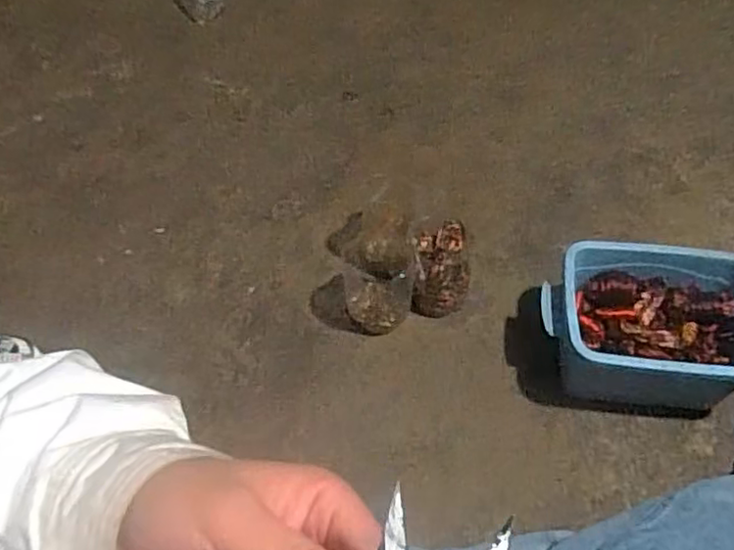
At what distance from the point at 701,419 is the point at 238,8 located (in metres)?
1.448

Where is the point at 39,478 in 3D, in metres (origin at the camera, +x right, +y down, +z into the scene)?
(-0.143, 0.089, 0.279)

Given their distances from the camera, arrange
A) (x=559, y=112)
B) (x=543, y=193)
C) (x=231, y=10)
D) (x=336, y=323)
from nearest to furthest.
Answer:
(x=336, y=323)
(x=543, y=193)
(x=559, y=112)
(x=231, y=10)

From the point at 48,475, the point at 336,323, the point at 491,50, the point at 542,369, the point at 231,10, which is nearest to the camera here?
the point at 48,475

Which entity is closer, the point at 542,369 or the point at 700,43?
the point at 542,369

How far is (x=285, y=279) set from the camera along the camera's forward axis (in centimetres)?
108.9

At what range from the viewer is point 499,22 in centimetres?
149.0

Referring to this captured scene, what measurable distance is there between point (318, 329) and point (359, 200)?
0.264 meters

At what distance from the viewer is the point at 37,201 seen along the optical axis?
1.295 metres

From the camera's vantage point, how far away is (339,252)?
3.577 feet

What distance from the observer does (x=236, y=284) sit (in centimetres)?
109.8

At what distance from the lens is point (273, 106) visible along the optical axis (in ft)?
4.553

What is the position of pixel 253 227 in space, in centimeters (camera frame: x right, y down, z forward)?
(-21.2, -8.9, 118.0)

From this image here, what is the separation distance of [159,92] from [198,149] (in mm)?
246

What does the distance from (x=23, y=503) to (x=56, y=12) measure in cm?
175.4

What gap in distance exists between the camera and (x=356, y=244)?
3.545ft

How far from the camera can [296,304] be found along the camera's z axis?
104.8 cm

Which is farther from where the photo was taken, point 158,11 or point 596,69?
point 158,11

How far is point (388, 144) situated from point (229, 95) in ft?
1.316

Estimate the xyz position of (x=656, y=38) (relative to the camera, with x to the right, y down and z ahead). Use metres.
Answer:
(0.632, -0.517, 1.345)

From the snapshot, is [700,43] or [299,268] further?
[700,43]

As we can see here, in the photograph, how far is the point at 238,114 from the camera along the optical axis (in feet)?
4.558

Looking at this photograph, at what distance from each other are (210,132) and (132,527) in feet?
4.050
